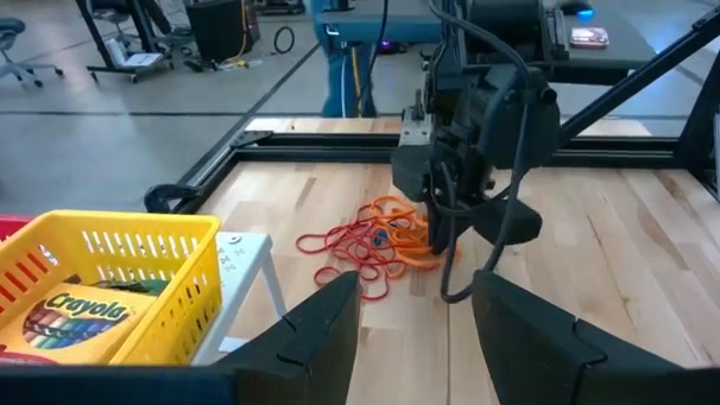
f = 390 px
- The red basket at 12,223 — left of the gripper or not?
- yes
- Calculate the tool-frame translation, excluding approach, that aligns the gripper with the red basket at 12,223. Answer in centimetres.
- 22.7 centimetres to the left, then 2.4 centimetres down
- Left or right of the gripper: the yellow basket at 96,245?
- left
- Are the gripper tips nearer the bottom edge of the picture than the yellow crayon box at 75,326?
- no
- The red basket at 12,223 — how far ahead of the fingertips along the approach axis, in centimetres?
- 11.1 centimetres
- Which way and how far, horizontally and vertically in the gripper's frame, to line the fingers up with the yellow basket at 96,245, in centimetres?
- 18.1 centimetres to the left, then 3.7 centimetres down
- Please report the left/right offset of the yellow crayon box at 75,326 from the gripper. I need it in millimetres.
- 157 millimetres to the left
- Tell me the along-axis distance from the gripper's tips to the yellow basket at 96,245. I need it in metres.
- 0.110 metres
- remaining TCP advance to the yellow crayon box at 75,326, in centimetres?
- 5.5 centimetres
